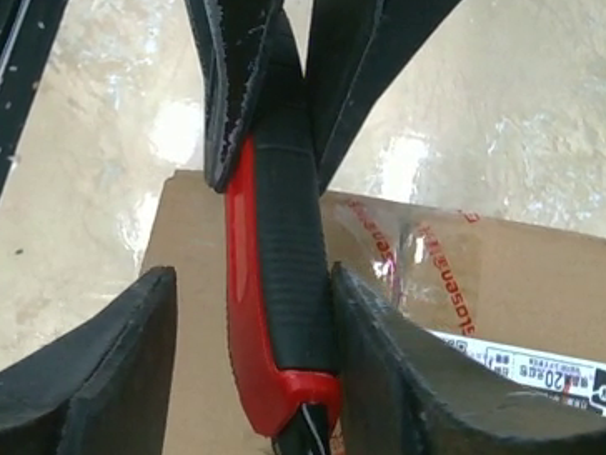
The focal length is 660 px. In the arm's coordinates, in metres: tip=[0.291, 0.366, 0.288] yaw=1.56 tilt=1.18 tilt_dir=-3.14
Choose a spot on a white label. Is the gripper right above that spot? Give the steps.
White label: at (573, 382)
Where the gripper would land: (249, 280)
Error right in the image ≈ 0.109 m
Error up in the image ≈ -0.020 m
Image right, in the arm's axes = (cos(yaw), sin(yaw)) = (cos(1.56), sin(1.56)) = (0.011, 1.000)
Image up, in the arm's axes = (-sin(yaw), cos(yaw)) = (-1.000, 0.011)
Move = error right × image right + error up × image up = 0.109 × (0.011, 1.000) + (-0.020) × (-1.000, 0.011) = (0.021, 0.109) m
New position = tip + move = (0.291, 0.366) + (0.021, 0.109) = (0.312, 0.475) m
Distance to move = √(0.021² + 0.109²) = 0.111 m
Lined up (within 0.02 m)? 0.111 ≥ 0.02, so no
